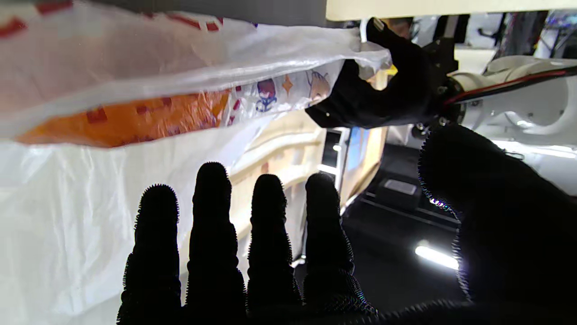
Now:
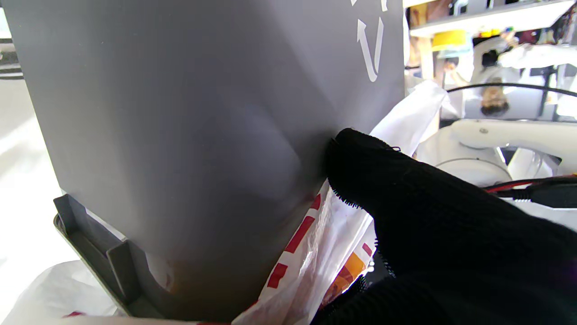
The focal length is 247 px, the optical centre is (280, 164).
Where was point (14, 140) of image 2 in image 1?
out of view
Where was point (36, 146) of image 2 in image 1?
out of view
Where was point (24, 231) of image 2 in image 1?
out of view
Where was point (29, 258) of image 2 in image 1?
out of view
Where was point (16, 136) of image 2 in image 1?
out of view
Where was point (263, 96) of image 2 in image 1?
out of view
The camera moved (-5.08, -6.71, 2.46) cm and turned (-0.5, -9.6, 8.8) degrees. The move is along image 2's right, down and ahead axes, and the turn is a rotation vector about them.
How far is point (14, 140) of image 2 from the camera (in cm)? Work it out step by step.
Match in image 1: out of view, so can't triangulate
Depth by eye ≈ 26.9 cm
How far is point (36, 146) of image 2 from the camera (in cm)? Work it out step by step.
Match in image 1: out of view, so can't triangulate
Depth by eye ≈ 28.3 cm
